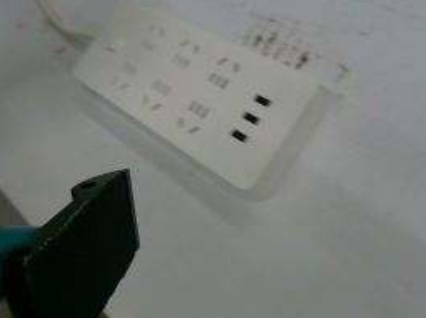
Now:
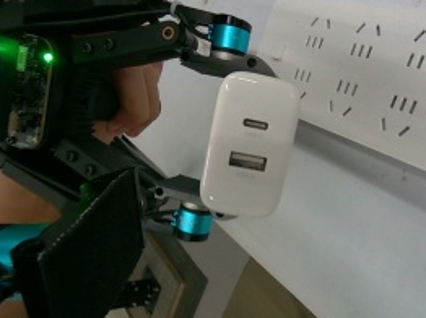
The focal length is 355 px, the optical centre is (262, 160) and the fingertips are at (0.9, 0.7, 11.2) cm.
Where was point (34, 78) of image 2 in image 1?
out of view
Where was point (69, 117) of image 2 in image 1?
out of view
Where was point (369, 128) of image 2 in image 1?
[170, 124]
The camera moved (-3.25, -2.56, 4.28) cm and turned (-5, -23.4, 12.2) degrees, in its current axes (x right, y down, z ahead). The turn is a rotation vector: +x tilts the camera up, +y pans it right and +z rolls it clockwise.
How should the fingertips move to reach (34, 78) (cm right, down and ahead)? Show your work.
In image 1: out of view, so can't triangulate
Depth by eye ≈ 14.4 cm
Right of the camera ≈ -9.4 cm
Down from the camera ≈ -3.3 cm
Offset = (right, down, depth) − fingertips = (-9.4, -3.3, 14.4) − (0.9, 0.7, 11.2) = (-10.3, -4.0, 3.2) cm
Would the fingertips close on that exact spot? no
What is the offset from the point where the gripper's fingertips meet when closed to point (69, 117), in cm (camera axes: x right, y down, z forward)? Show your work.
In image 1: out of view, so can't triangulate
Depth by eye ≈ 15.5 cm
Right of the camera = (x − centre x) × depth ÷ focal length = (69 − 262) × 15.5 ÷ 355 = -8.4 cm
Down from the camera = (y − centre y) × depth ÷ focal length = (117 − 160) × 15.5 ÷ 355 = -1.9 cm
Offset = (right, down, depth) − fingertips = (-8.4, -1.9, 15.5) − (0.9, 0.7, 11.2) = (-9.3, -2.6, 4.3) cm
Would the fingertips close on that exact spot? no
